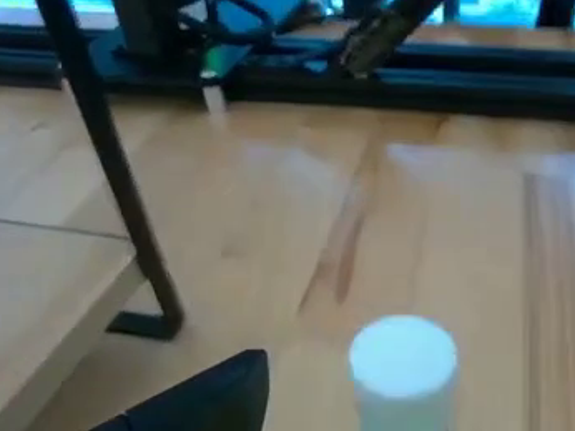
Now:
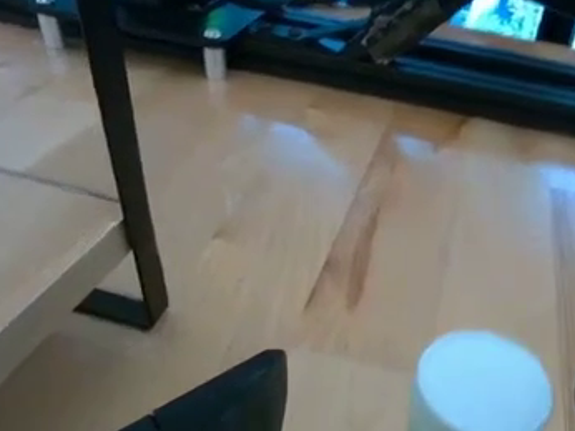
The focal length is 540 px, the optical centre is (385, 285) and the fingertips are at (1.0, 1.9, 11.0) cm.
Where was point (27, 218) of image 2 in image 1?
[60, 263]
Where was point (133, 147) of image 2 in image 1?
[134, 195]
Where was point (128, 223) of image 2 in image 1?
[141, 257]
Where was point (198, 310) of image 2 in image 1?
[211, 319]
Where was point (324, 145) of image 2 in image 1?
[316, 161]
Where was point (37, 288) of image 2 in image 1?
[71, 317]
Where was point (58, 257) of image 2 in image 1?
[86, 293]
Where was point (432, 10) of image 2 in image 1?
[398, 25]
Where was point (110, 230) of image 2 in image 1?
[127, 265]
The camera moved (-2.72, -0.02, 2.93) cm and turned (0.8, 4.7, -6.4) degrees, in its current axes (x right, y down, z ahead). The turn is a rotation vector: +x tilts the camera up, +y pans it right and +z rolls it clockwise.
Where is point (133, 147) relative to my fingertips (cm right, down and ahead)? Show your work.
In image 1: (134, 195)
Lens distortion: small
With the camera's turn undone = (134, 195) rotated by (-0.8, -4.7, 6.4) degrees = (91, 168)
Parallax in x = 91 - 133 = -42 px
Pixels from centre = 91 - 385 = -294 px
Depth = (focal length * move right - pixels from centre * move ahead) / parallax = (540 * (-2.72) - (-294) * 2.93) / (-42) = (-1468.8 - (-861.42)) / (-42) = -607.38 / (-42) = 14.5 cm
Right of the camera = (x - centre x) * depth / focal length = (133 - 385) * 14.5 / 540 = -6.8 cm
Down from the camera = (y - centre y) * depth / focal length = (147 - 285) * 14.5 / 540 = -3.7 cm
Offset = (right, down, depth) - fingertips = (-6.8, -3.7, 14.5) - (1.0, 1.9, 11.0) = (-7.8, -5.6, 3.5) cm
If I closed now, would that point be between the fingertips? no
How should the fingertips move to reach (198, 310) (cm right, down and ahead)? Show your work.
In image 1: (211, 319)
Lens distortion: small
With the camera's turn undone = (211, 319) rotated by (-0.8, -4.7, 6.4) degrees = (157, 305)
Parallax in x = 157 - 198 = -41 px
Pixels from centre = 157 - 385 = -228 px
Depth = (focal length * move right - pixels from centre * move ahead) / parallax = (540 * (-2.72) - (-228) * 2.93) / (-41) = (-1468.8 - (-668.04)) / (-41) = -800.76 / (-41) = 19.5 cm
Right of the camera = (x - centre x) * depth / focal length = (198 - 385) * 19.5 / 540 = -6.8 cm
Down from the camera = (y - centre y) * depth / focal length = (310 - 285) * 19.5 / 540 = 0.9 cm
Offset = (right, down, depth) - fingertips = (-6.8, 0.9, 19.5) - (1.0, 1.9, 11.0) = (-7.8, -1.0, 8.5) cm
If I closed now, would that point be between the fingertips? no
